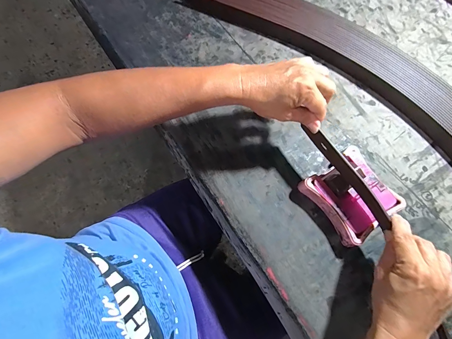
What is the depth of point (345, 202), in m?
0.39
